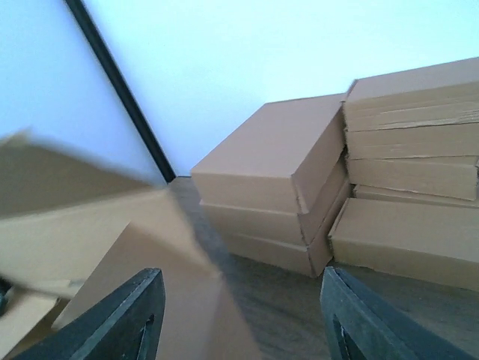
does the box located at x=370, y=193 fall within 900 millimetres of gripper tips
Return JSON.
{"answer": true}
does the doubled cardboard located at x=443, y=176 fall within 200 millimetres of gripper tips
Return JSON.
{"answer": false}
